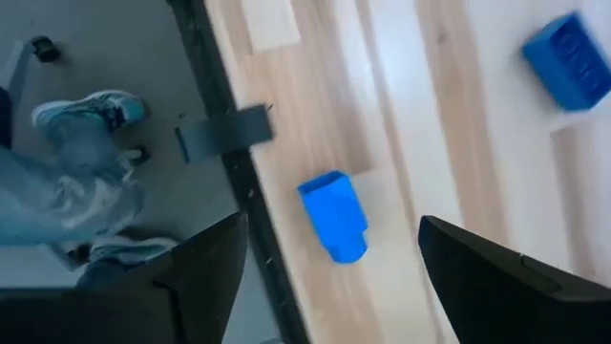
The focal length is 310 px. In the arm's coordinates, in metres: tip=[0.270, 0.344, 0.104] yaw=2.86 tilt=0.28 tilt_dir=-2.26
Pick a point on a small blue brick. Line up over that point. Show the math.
Small blue brick: at (333, 215)
Spot straight below the gripper: (307, 190)
Gap right in the picture ≈ 0.016 m
Gap up in the picture ≈ -0.016 m
Picture right, in the arm's axes = (cos(yaw), sin(yaw)) = (cos(2.86), sin(2.86)) = (-0.961, 0.278)
Picture up, in the arm's axes = (-sin(yaw), cos(yaw)) = (-0.278, -0.961)
Move = gap right · picture right + gap up · picture up = 0.016 · (-0.961, 0.278) + (-0.016) · (-0.278, -0.961) = (-0.011, 0.020) m
Target = tip + move = (0.270, 0.344) + (-0.011, 0.020) = (0.259, 0.364) m
Distance to move = √((-0.011)² + 0.020²) = 0.023 m
Lined up already (within 0.02 m)? 0.023 ≥ 0.02, so no
